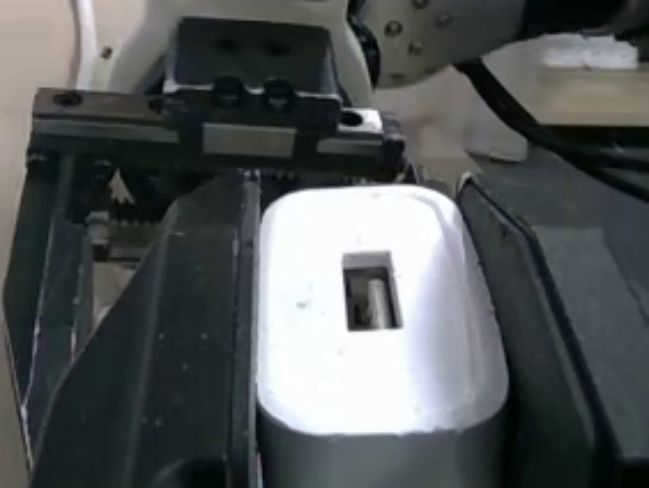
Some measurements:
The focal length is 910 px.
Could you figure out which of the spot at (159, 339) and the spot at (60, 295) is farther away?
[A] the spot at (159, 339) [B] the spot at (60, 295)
[B] the spot at (60, 295)

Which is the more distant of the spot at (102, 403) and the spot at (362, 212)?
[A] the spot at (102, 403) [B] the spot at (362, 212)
[B] the spot at (362, 212)

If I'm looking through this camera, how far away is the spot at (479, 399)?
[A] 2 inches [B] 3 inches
[B] 3 inches

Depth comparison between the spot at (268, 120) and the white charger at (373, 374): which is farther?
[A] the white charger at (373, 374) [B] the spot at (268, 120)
[B] the spot at (268, 120)

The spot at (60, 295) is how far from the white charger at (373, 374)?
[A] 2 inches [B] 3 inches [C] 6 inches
[B] 3 inches

